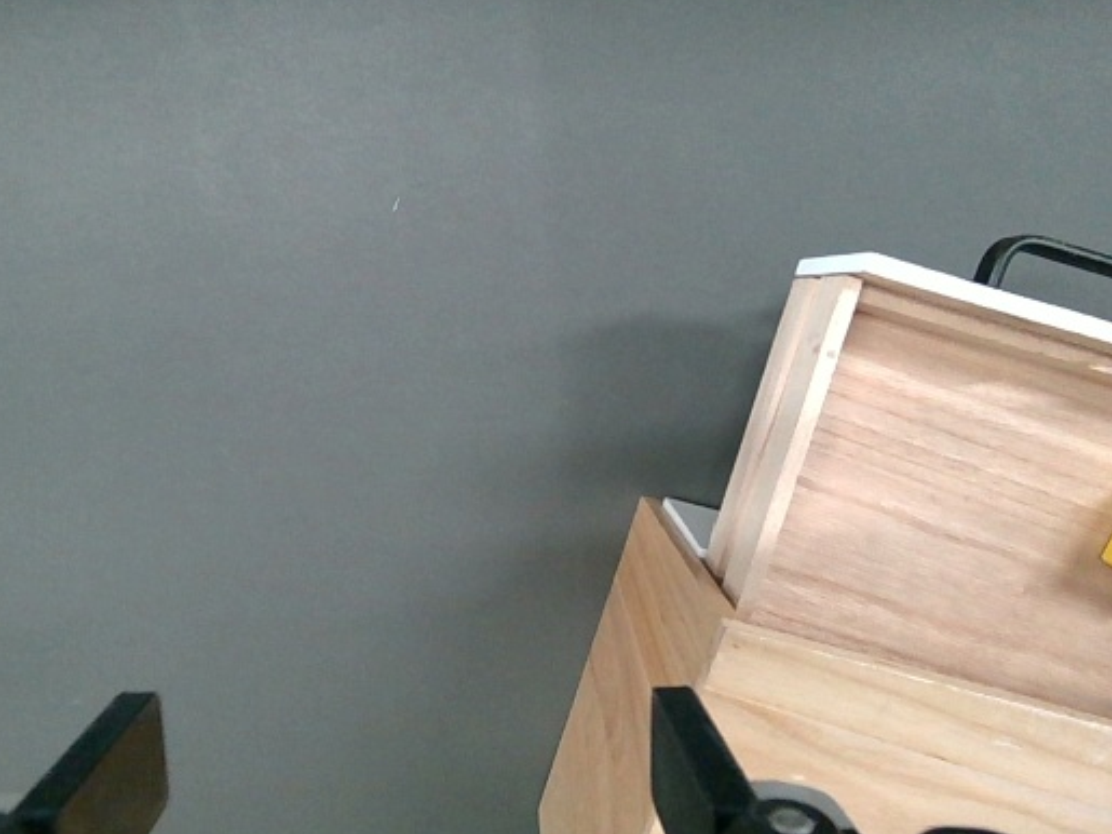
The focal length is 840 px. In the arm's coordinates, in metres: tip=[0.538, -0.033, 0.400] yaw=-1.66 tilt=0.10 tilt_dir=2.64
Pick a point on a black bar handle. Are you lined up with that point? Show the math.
Black bar handle: pixel (1046, 247)
Where the gripper would land: (473, 411)
Gap right in the picture: about 0.284 m
Gap up in the picture: about 0.100 m
Picture right, in the arm's axes = (cos(yaw), sin(yaw)) = (cos(-1.66), sin(-1.66)) = (-0.089, -0.996)
Picture up, in the arm's axes = (-sin(yaw), cos(yaw)) = (0.996, -0.089)
Move = gap right * picture right + gap up * picture up = 0.284 * (-0.089, -0.996) + 0.100 * (0.996, -0.089) = (0.074, -0.292) m
New position = tip + move = (0.538, -0.033) + (0.074, -0.292) = (0.612, -0.325) m
Distance to move = sqrt(0.074^2 + (-0.292)^2) = 0.301 m
Lined up (within 0.02 m)? 0.301 >= 0.02, so no
